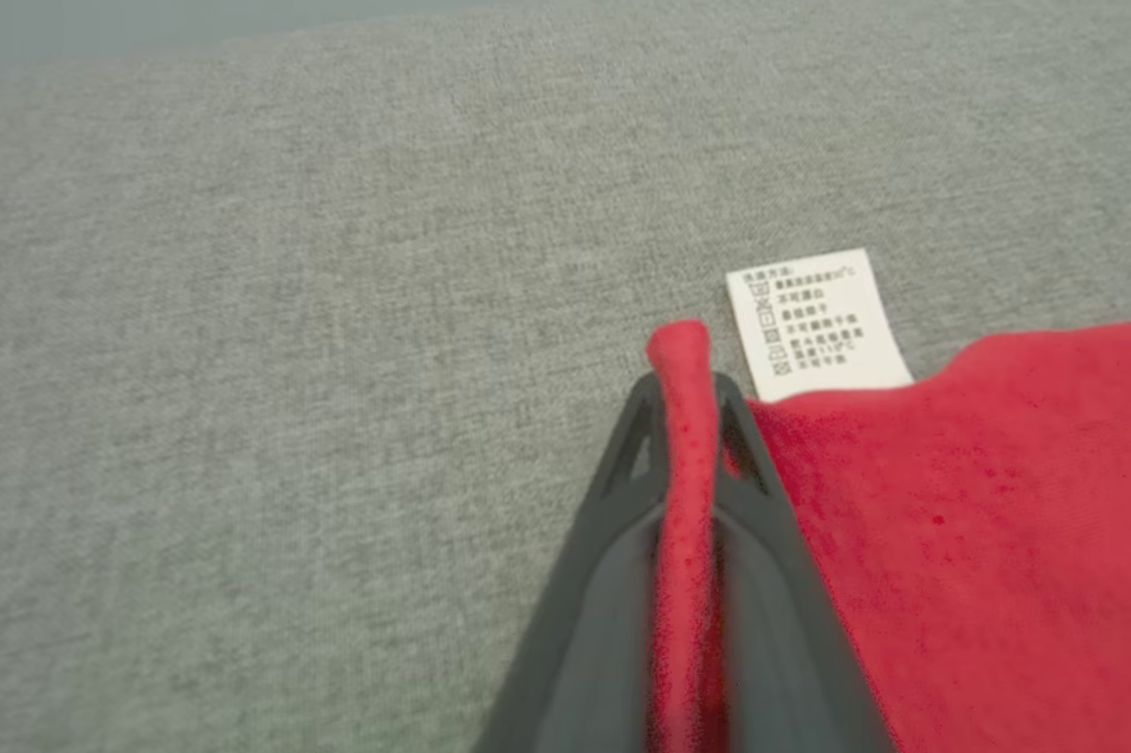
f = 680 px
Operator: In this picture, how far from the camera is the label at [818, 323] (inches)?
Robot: 4.5 in
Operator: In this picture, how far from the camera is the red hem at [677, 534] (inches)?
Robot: 3.0 in
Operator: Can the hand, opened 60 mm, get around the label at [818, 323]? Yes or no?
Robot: yes
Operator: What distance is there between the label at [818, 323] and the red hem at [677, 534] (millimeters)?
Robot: 53 mm
